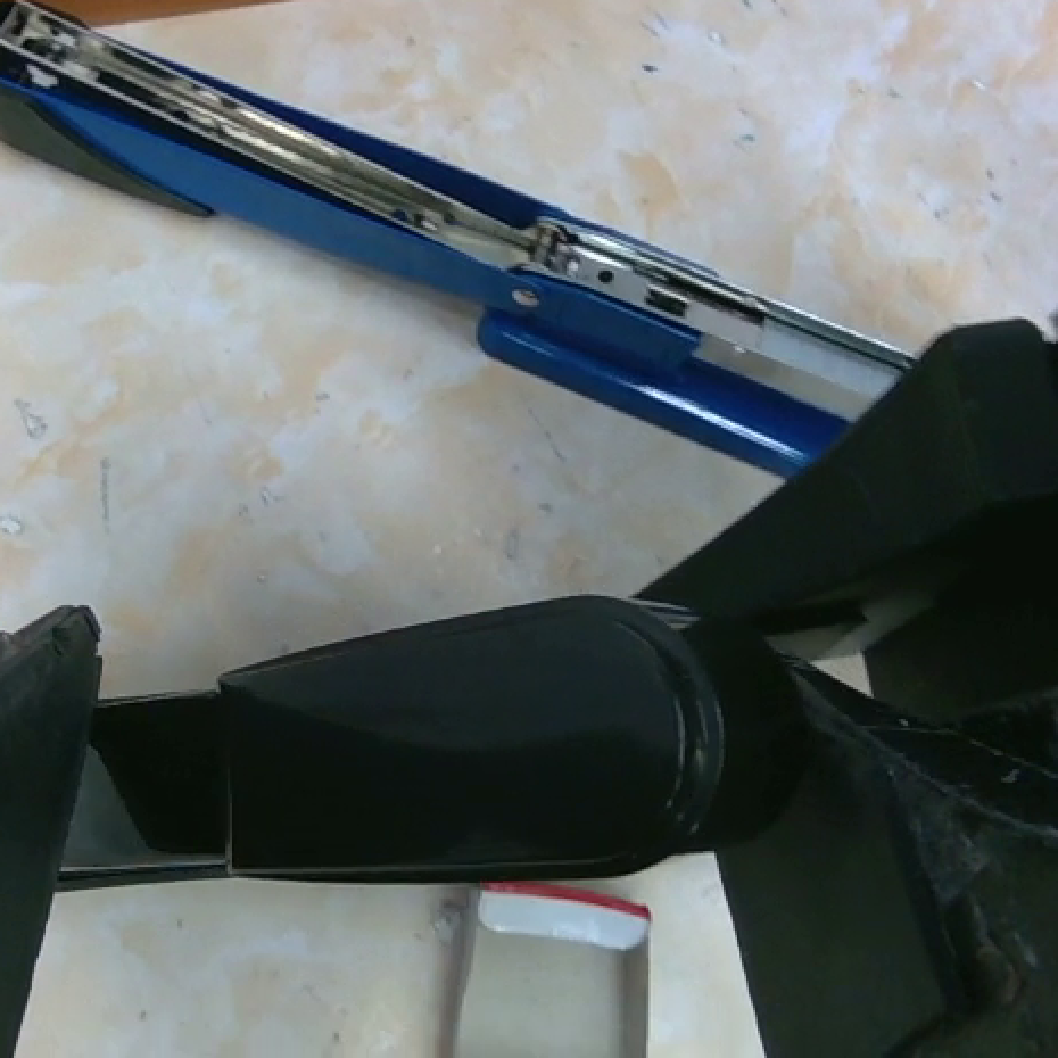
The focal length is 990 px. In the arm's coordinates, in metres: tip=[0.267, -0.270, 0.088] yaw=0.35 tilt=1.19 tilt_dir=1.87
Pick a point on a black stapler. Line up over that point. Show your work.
Black stapler: at (481, 751)
Where the gripper would land: (351, 703)
Offset right in the image ≈ 0.005 m
Offset up in the image ≈ -0.020 m
Image right, in the arm's axes = (cos(yaw), sin(yaw)) = (cos(0.35), sin(0.35)) = (0.939, 0.343)
Image up, in the arm's axes = (-sin(yaw), cos(yaw)) = (-0.343, 0.939)
Move = offset right × image right + offset up × image up = 0.005 × (0.939, 0.343) + (-0.020) × (-0.343, 0.939) = (0.012, -0.017) m
New position = tip + move = (0.267, -0.270) + (0.012, -0.017) = (0.279, -0.287) m
Distance to move = √(0.012² + (-0.017)²) = 0.021 m
Already lined up (within 0.02 m)? 0.021 ≥ 0.02, so no
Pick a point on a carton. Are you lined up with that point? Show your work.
Carton: at (560, 933)
Where the gripper would land: (351, 703)
Offset right in the image ≈ 0.044 m
Offset up in the image ≈ -0.048 m
Image right, in the arm's axes = (cos(yaw), sin(yaw)) = (cos(0.35), sin(0.35)) = (0.939, 0.343)
Image up, in the arm's axes = (-sin(yaw), cos(yaw)) = (-0.343, 0.939)
Move = offset right × image right + offset up × image up = 0.044 × (0.939, 0.343) + (-0.048) × (-0.343, 0.939) = (0.058, -0.030) m
New position = tip + move = (0.267, -0.270) + (0.058, -0.030) = (0.325, -0.300) m
Distance to move = √(0.058² + (-0.030)²) = 0.065 m
Lined up (within 0.02 m)? 0.065 ≥ 0.02, so no
